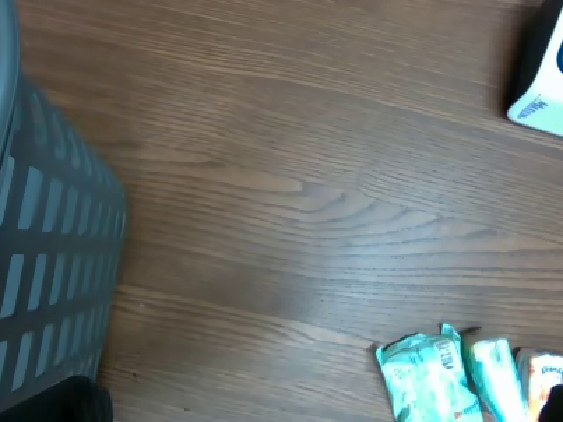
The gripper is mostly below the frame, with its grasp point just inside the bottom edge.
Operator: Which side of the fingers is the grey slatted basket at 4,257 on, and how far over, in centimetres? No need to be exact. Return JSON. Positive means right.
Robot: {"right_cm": -12}
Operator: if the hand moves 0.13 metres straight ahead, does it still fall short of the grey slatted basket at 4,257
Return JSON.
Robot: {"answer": false}
